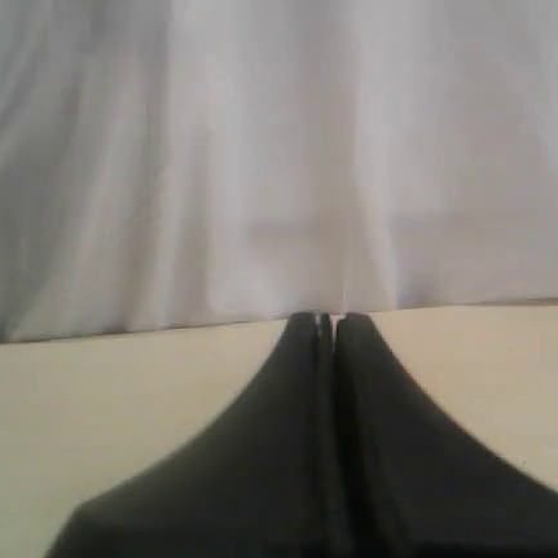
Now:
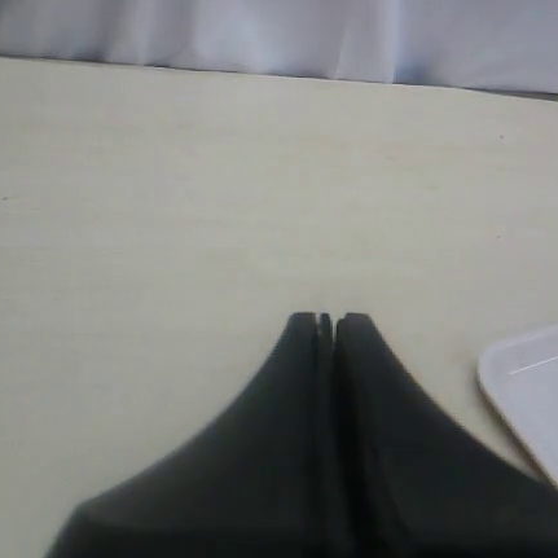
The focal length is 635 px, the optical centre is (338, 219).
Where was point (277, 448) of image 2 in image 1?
on the gripper
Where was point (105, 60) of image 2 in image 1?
[127, 330]
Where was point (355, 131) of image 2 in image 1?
hidden
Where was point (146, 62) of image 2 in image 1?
[165, 326]
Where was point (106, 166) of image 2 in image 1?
[129, 441]
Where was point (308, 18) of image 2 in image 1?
[310, 264]
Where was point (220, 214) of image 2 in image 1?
hidden
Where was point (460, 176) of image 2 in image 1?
[476, 399]
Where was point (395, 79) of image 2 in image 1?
[398, 306]
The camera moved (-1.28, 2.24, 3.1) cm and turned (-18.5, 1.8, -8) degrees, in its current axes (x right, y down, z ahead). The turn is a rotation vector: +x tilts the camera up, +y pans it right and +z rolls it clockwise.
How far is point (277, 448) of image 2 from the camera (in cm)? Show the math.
Same point in image 1: it moves with the camera, so can't triangulate
Estimated depth ≈ 7.1 cm
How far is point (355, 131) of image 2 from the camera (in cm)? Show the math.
Same point in image 1: hidden, so can't triangulate
Estimated depth ≈ 57.9 cm
